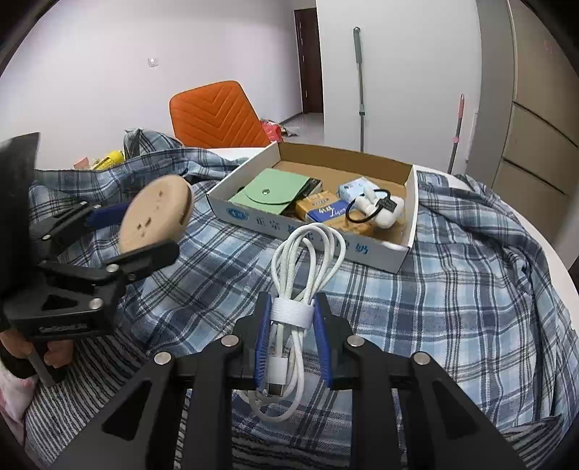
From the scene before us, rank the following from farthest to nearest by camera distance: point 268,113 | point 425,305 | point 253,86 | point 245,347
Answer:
point 268,113 → point 253,86 → point 425,305 → point 245,347

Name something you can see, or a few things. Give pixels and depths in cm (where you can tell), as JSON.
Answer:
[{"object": "green pouch", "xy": [270, 192], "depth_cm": 27.2}, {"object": "mop handle", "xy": [358, 48]}, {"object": "plaid shirt", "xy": [452, 271], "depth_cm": 18.8}, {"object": "orange chair", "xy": [217, 116], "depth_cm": 80.6}, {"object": "open cardboard box", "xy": [413, 203], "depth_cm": 23.2}, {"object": "coiled white cable", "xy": [308, 246]}]

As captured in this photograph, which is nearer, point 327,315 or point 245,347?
point 245,347

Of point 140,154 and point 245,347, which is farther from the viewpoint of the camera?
point 140,154

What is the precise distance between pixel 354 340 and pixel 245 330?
44 mm

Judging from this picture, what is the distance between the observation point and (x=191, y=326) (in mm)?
178

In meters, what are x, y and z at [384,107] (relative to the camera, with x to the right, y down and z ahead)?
(0.558, -0.782, 1.033)

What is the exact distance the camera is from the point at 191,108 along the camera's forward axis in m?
0.723

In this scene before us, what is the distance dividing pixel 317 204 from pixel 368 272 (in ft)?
0.340

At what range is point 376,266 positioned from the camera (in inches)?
8.26

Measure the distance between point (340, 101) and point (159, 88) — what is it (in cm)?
143.8

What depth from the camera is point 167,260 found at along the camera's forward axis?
0.429 feet

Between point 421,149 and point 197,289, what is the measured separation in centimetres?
139.5

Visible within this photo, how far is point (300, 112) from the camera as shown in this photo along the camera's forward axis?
3645 millimetres

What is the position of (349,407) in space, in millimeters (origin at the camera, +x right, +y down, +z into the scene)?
(44, 120, 123)

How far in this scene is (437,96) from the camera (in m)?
0.822

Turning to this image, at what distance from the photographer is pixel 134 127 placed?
4.042 feet

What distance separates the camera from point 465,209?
0.758ft
